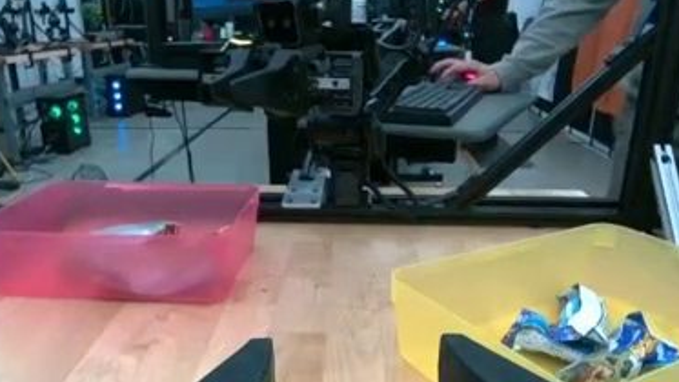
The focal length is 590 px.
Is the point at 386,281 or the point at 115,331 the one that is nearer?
the point at 115,331

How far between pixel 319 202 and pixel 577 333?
41.7 cm

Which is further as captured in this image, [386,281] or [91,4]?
[91,4]

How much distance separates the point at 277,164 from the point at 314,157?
45.6 cm

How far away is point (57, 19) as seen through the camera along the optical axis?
12.881ft

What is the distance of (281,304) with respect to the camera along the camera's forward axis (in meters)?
0.55

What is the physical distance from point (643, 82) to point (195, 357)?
24.69 inches

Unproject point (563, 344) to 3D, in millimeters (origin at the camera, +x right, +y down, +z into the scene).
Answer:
(171, 118, 453)

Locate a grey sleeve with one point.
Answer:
[605,0]

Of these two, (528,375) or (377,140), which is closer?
(528,375)

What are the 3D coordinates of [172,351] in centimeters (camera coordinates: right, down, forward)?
(-13.6, 13.1, 46.0)

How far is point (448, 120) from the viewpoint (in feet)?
3.84

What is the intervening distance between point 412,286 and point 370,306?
0.09 m

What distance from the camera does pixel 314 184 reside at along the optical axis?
84.5 cm

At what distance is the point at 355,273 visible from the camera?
0.62 m

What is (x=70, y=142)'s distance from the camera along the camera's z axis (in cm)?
389.7

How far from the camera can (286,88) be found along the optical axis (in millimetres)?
560

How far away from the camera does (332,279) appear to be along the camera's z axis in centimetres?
61.1
